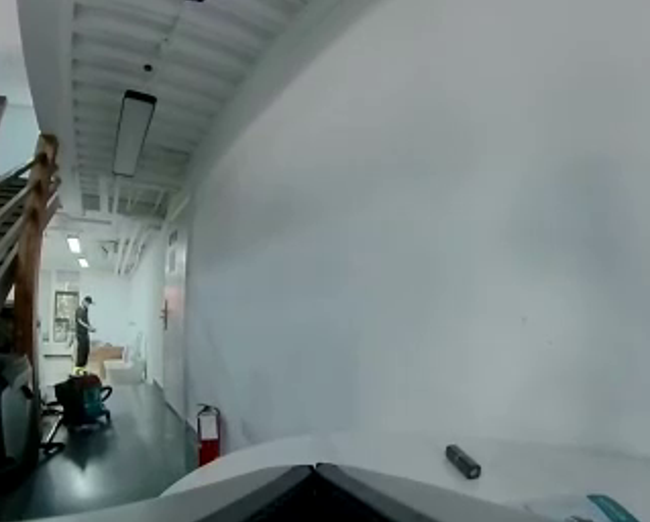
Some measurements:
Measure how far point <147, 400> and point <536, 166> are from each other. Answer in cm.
375.5 cm

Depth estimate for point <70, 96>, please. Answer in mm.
1742 mm

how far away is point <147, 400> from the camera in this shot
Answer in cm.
288.4 cm

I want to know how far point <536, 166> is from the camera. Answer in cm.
51.7 cm

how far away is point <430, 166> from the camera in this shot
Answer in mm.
715 mm

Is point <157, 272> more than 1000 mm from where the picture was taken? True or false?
true

